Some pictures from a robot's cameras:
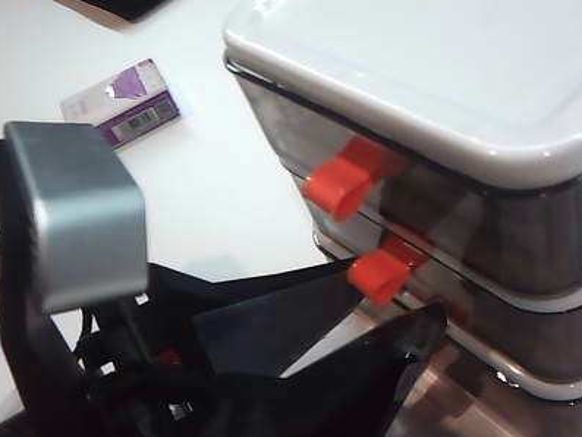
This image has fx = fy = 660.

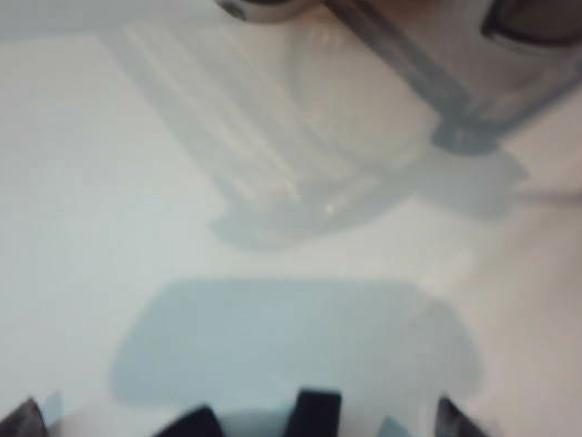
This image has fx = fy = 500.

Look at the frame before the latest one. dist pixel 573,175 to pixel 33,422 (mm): 146
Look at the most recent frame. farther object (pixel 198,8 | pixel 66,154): pixel 198,8
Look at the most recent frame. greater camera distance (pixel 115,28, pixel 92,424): pixel 115,28
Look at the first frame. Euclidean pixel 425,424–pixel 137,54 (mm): 416
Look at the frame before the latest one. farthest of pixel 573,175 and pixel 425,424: pixel 425,424
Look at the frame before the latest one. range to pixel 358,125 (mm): 176
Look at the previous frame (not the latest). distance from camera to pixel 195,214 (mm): 408
